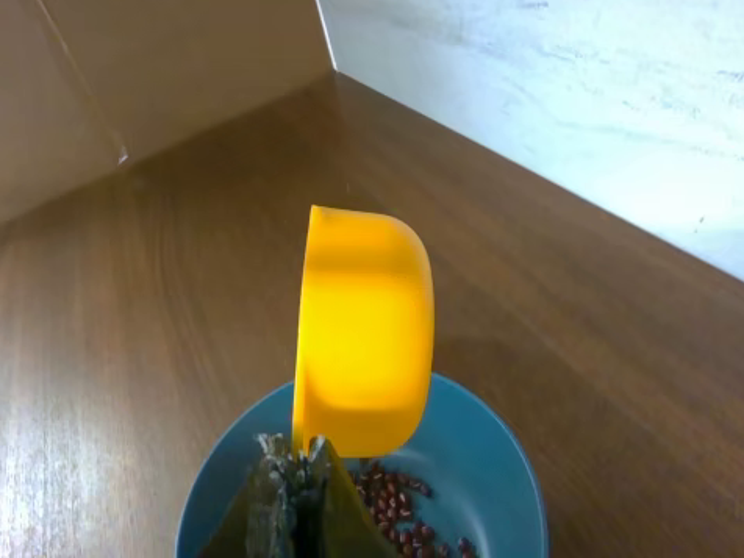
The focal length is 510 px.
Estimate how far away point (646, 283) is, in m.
0.400
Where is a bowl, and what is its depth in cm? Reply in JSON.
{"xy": [460, 454], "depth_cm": 27.1}
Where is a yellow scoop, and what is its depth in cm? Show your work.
Location: (366, 305)
Opposite edges: (357, 456), (373, 214)
Apparent span = √((373 − 357)² + (456 − 214)²) = 243 px
True span ≈ 5.6 cm
Depth = focal length × true span / apparent span = 510 × 5.6 / 243 = 11.8 cm
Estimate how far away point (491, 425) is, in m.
0.242
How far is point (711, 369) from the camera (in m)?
0.335
